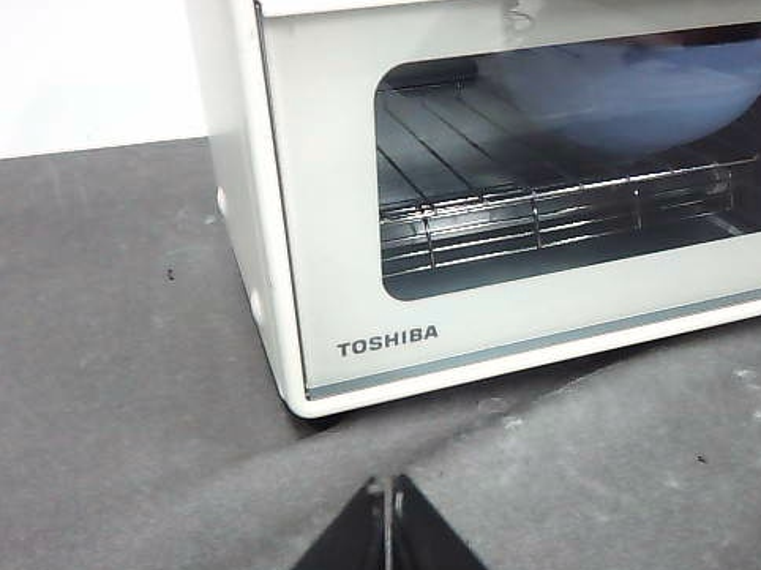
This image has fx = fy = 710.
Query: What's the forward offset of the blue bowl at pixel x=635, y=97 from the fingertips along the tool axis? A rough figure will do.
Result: 22 cm
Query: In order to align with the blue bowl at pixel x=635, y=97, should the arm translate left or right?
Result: Right
